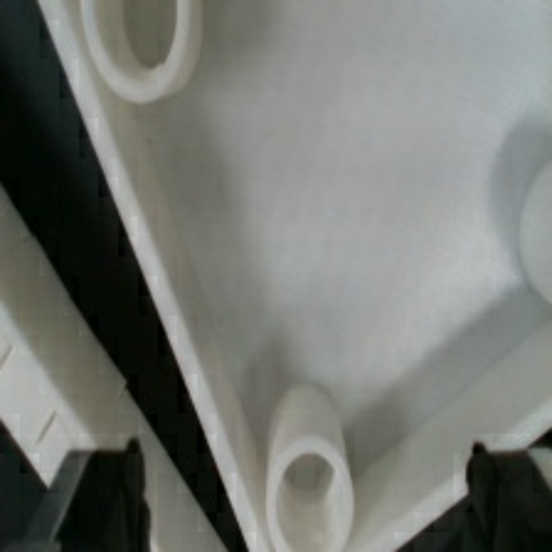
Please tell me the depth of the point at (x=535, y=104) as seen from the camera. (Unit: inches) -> 6.5 in.
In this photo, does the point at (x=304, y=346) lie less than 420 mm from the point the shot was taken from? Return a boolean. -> True
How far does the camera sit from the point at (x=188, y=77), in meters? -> 0.152 m.
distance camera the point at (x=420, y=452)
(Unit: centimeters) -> 17.9 cm.
